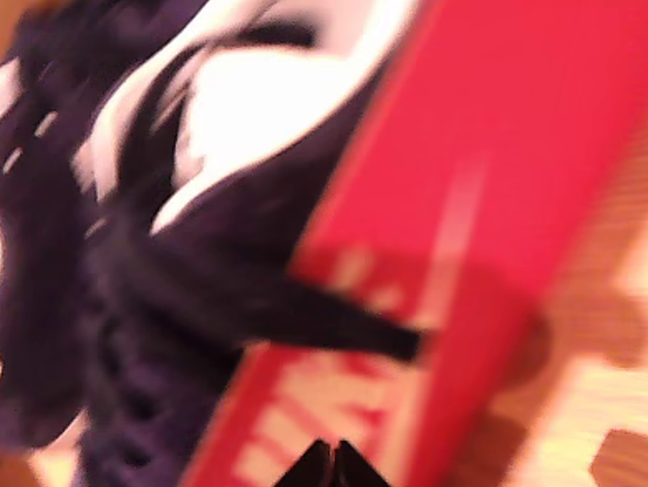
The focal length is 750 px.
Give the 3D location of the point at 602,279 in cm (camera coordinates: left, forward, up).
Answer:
(-6.9, 18.7, -0.9)

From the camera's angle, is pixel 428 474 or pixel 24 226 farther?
pixel 24 226

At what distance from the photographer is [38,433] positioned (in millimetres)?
276

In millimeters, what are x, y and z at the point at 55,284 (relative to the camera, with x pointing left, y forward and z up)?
(89, 250, -14)

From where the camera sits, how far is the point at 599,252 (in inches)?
7.49

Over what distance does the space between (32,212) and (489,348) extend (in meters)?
0.148

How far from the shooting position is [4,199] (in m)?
0.235

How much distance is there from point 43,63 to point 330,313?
0.154 m

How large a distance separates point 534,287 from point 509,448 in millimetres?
42

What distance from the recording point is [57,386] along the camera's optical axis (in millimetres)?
267

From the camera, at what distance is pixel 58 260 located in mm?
248

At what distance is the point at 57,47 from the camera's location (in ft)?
0.794

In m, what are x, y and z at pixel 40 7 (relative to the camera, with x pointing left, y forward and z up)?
(0.097, 0.266, 0.081)

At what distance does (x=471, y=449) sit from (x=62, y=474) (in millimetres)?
203

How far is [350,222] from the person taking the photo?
0.468ft

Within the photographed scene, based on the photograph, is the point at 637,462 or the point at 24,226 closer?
the point at 637,462

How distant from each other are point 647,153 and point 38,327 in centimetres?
19.3

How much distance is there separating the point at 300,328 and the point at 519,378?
0.079 meters

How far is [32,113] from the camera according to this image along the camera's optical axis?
0.240 m

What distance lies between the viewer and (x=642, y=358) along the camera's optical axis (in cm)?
17.4
